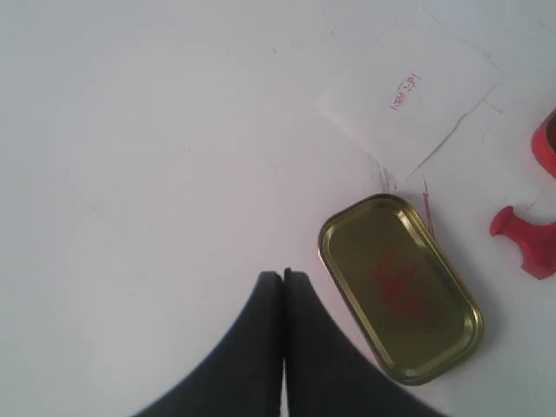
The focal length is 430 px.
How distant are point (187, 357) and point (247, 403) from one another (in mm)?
276

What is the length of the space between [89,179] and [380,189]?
243mm

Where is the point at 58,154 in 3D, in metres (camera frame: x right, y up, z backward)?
(-0.186, 0.030, -0.368)

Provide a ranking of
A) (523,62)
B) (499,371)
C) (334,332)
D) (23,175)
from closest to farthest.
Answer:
(334,332), (499,371), (23,175), (523,62)

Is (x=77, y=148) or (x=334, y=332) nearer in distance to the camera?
(x=334, y=332)

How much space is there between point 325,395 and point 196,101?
1.144 ft

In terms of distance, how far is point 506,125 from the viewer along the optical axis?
37.1 centimetres

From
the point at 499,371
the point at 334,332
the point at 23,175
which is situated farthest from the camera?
the point at 23,175

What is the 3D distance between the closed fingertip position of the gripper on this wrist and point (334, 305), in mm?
219

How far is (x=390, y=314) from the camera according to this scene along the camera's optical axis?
0.323 metres

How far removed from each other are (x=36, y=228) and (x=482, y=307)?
354 millimetres

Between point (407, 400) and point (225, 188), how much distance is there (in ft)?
0.993

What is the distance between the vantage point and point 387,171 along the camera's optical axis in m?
0.359

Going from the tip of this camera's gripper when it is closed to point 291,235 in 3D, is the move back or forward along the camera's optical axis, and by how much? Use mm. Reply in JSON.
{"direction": "forward", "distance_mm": 224}

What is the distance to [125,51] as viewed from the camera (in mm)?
403

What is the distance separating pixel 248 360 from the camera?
0.246 feet

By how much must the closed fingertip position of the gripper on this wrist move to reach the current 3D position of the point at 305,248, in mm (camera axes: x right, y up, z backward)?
(21, -16, -220)

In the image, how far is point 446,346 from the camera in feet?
1.034

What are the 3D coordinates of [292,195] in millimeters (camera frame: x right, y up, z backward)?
(13, -5, -355)

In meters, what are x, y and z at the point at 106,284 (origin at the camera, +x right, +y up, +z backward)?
(-0.131, -0.074, -0.333)

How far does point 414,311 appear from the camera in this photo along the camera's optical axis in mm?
323

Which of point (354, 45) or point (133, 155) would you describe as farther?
point (354, 45)

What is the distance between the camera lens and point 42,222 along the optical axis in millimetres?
349

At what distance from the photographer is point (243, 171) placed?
0.362 meters

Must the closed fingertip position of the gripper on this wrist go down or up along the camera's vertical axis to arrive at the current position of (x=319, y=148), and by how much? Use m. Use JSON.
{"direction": "up", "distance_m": 0.067}

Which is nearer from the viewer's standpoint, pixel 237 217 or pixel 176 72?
pixel 237 217

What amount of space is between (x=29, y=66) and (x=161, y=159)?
0.521 feet
